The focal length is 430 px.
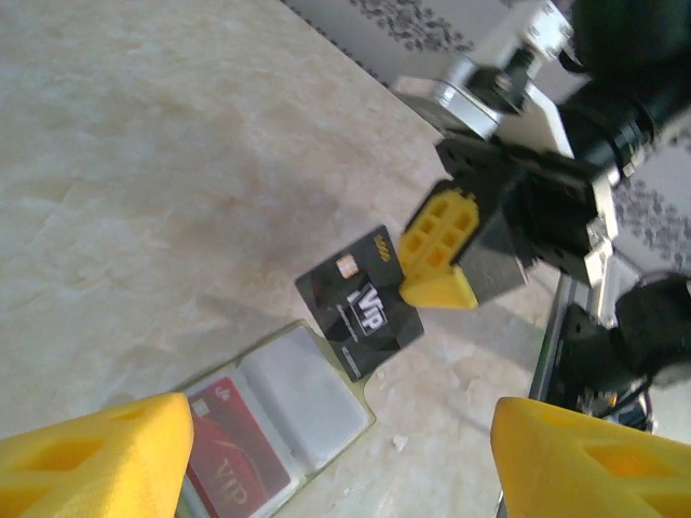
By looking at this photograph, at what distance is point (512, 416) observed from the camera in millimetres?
85

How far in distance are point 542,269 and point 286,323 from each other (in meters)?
0.39

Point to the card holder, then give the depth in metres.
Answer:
(313, 399), 0.329 metres

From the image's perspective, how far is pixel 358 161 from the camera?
1.760 feet

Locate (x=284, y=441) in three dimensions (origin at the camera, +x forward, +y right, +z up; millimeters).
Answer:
(300, -38, -127)

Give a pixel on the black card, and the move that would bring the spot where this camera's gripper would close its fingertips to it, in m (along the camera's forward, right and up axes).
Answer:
(362, 308), offset (0.131, 0.012, 0.010)

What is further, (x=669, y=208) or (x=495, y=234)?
(x=669, y=208)

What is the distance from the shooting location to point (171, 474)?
84 mm

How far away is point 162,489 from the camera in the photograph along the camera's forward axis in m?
0.08

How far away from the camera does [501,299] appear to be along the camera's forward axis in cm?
50.7

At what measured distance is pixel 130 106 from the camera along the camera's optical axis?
1.389 feet

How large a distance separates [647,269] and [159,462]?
82.6 cm

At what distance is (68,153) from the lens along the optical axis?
365mm

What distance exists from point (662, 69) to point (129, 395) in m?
0.37

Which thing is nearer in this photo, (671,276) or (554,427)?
(554,427)

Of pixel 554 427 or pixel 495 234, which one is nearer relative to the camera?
pixel 554 427

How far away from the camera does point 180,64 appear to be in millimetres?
493

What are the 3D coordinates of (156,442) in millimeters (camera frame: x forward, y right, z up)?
(78, -34, -33)

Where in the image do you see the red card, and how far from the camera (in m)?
(232,459), 0.280 m

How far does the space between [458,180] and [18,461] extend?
0.22 metres
